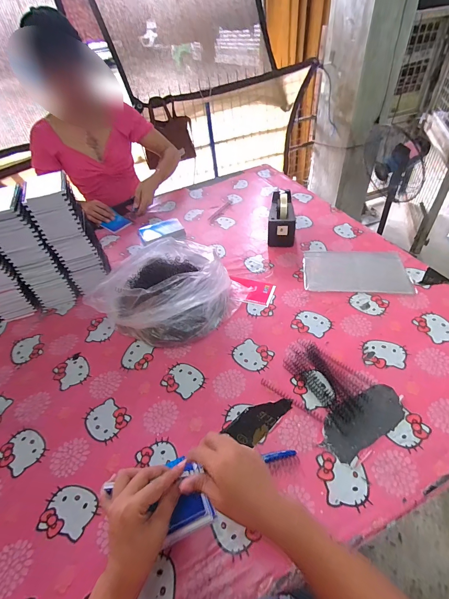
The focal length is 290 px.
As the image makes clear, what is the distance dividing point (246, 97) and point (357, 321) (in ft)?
5.19

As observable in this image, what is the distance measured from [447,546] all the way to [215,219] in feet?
4.62

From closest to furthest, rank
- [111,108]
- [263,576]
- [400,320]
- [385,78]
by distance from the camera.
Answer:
[263,576]
[400,320]
[111,108]
[385,78]

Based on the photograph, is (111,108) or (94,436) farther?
(111,108)

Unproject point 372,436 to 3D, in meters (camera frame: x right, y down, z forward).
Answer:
(0.254, 0.235, 0.502)

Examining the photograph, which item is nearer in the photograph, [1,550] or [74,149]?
[1,550]

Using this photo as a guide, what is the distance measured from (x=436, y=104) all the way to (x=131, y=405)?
2829mm

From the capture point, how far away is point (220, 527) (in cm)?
43.7

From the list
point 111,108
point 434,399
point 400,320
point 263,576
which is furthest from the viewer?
point 111,108

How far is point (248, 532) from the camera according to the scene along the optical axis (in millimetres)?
428

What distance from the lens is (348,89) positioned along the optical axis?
161.8cm

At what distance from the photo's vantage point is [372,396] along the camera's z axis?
546 millimetres

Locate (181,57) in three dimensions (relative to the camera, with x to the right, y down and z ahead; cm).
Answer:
(-21.9, -124.1, 150.8)

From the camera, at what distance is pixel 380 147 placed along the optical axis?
1826mm

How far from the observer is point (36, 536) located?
45.3cm

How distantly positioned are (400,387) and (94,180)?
126.7 cm

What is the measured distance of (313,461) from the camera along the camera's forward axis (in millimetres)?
486

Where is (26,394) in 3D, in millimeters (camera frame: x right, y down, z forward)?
(-425, 204, 629)

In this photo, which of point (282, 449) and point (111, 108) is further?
point (111, 108)

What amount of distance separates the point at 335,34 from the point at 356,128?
47.0 cm

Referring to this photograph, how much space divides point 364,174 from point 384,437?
1837 millimetres

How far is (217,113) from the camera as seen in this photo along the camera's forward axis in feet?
5.45

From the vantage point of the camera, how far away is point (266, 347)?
0.65 metres
